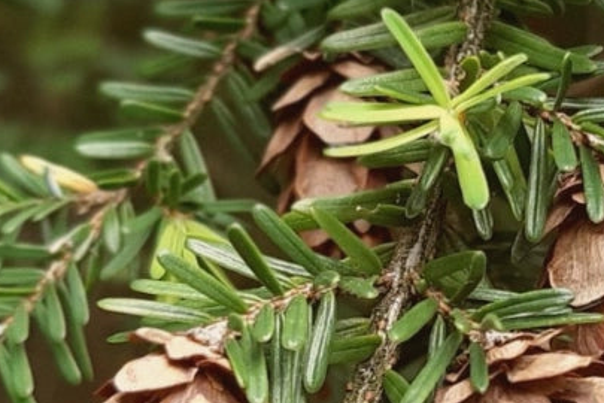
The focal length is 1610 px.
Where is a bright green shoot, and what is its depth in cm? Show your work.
Pixel: (433, 111)
Edge pixels: (331, 102), (546, 78)
Apparent size = sqrt((546 - 331)^2 + (102 - 78)^2) = 216 px
Real size: about 1.5 cm
Depth = focal length * real size / apparent size = 1610 * 1.5 / 216 = 11.2 cm
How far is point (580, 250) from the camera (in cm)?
11.2
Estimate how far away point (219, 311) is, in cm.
11.5
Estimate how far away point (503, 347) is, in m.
0.108
